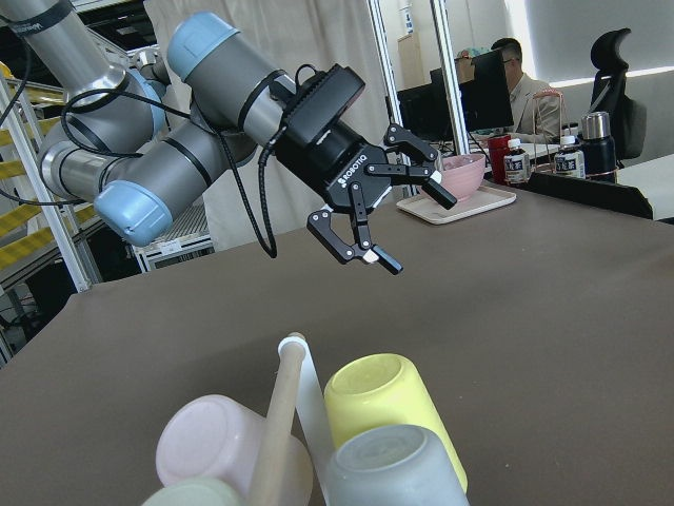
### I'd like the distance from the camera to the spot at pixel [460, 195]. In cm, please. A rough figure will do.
122

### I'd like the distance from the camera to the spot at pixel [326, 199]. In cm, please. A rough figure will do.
47

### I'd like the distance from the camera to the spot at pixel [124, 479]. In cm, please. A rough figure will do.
52

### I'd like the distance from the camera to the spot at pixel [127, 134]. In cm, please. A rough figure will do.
66

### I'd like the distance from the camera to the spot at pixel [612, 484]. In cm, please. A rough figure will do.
37

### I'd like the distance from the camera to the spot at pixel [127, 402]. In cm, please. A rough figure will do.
68

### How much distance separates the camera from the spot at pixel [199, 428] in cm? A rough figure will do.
30

